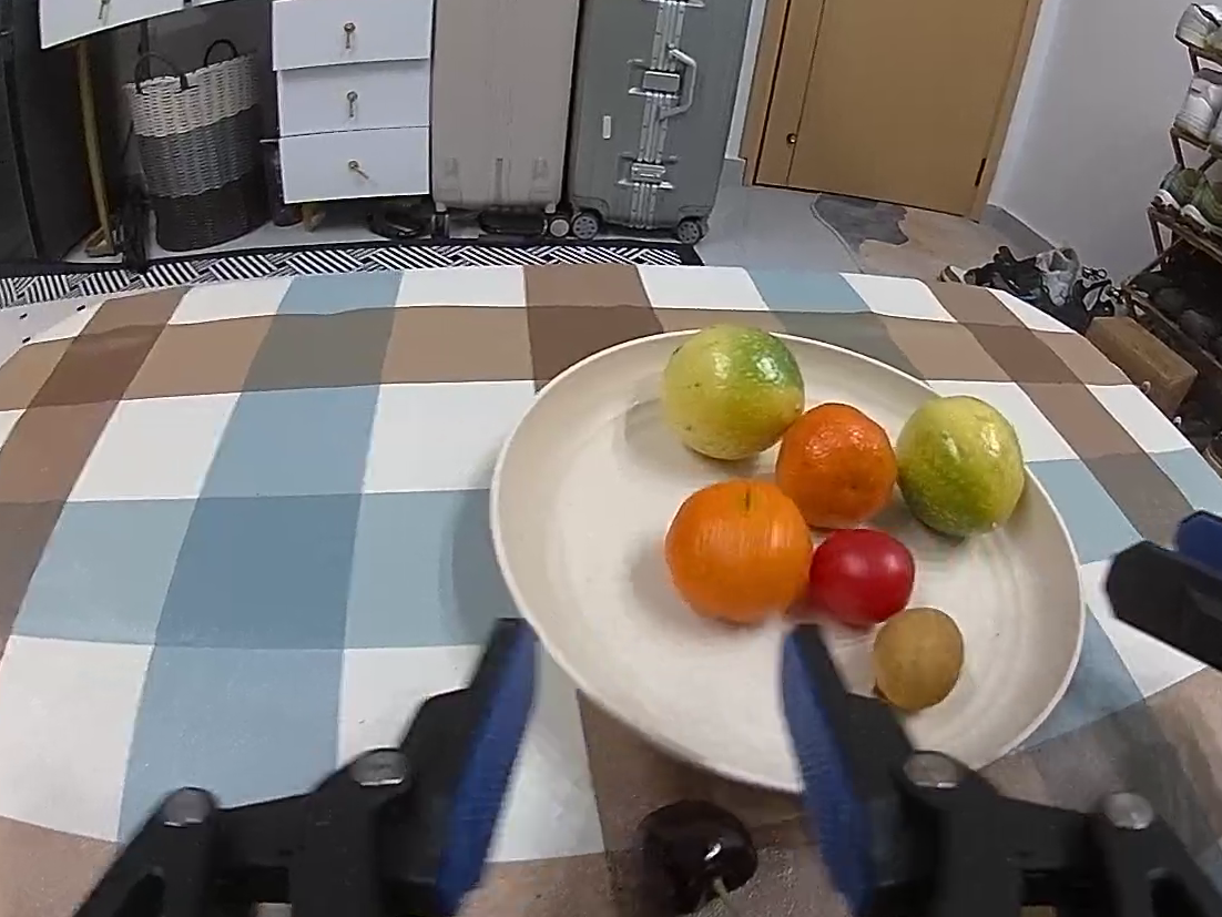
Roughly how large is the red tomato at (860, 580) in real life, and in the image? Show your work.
Actual span ≈ 3.7 cm
Opposite edges: (853, 629), (869, 529)
Apparent span = √((869 - 853)² + (629 - 529)²) = 101 px
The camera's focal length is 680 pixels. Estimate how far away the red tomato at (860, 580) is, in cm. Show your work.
Distance from the camera = focal length · actual span / apparent span = 680 · 3.7 / 101 = 24.9 cm
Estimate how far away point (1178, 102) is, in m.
1.591
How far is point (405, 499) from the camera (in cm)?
27.7
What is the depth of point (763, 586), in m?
0.228
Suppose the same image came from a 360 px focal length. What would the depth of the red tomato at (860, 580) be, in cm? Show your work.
Distance from the camera = focal length · actual span / apparent span = 360 · 3.7 / 101 = 13.2 cm
